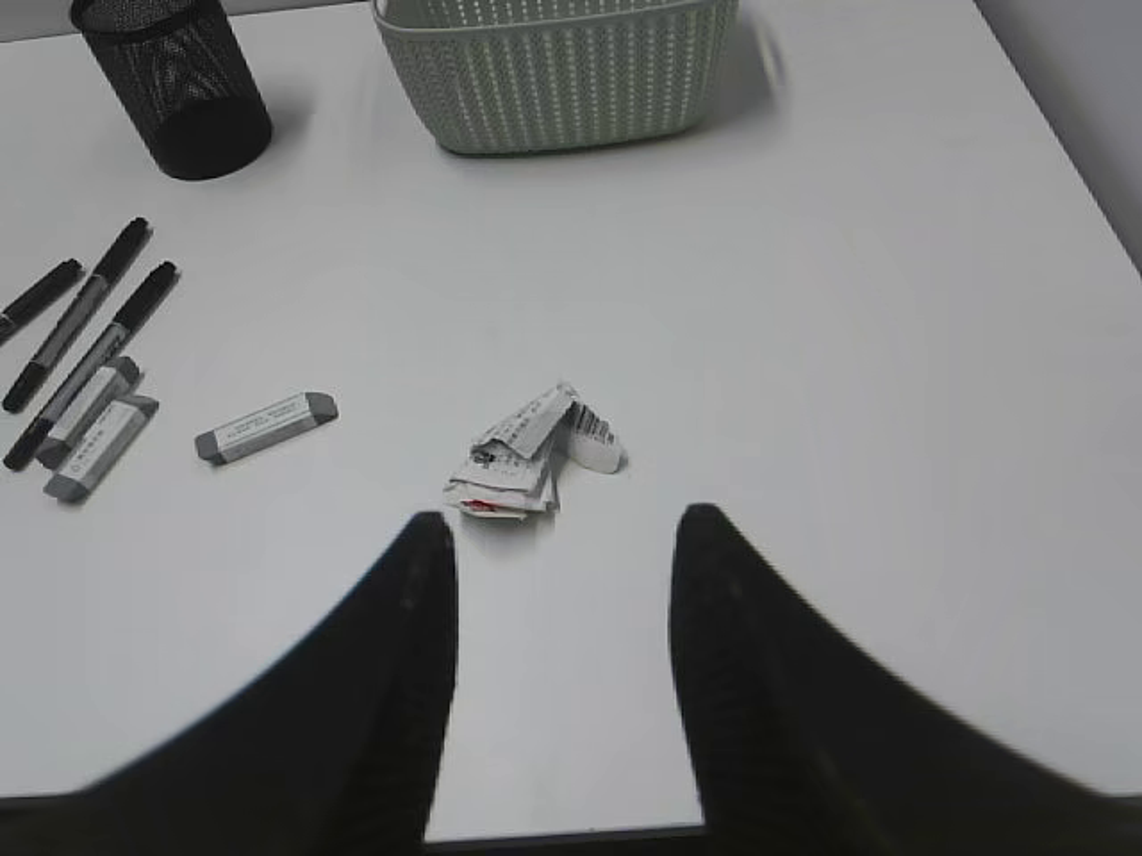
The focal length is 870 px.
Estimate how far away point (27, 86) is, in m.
0.602
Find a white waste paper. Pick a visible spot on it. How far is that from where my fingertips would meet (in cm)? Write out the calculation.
Where the fingertips would meet: pixel (565, 578), depth ≈ 12.1 cm
White waste paper: pixel (505, 480), depth ≈ 36.1 cm
Ahead = object depth − fingertip depth = 36.1 − 12.1 = 24.0 cm
Right of the fingertips ≈ -2.7 cm
Down from the fingertips ≈ 1.0 cm
Distance = √(ahead² + right² + down²) = √(24.0² + (-2.7)² + 1.0²) = 24.2 cm
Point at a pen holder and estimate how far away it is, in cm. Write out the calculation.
Location: (168, 54)
Opposite edges: (123, 104), (235, 37)
Size in the image = √((235 − 123)² + (104 − 37)²) = 131 px
Physical size ≈ 7.2 cm
Depth = focal length × physical size ÷ size in the image = 870 × 7.2 ÷ 131 = 47.8 cm
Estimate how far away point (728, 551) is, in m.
0.103
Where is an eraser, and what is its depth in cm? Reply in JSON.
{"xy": [298, 414], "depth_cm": 39.3}
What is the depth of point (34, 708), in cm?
33.4
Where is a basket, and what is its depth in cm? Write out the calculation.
Location: (502, 75)
Opposite edges: (400, 77), (714, 77)
Size in the image = 714 − 400 = 314 px
Physical size ≈ 16.8 cm
Depth = focal length × physical size ÷ size in the image = 870 × 16.8 ÷ 314 = 46.5 cm
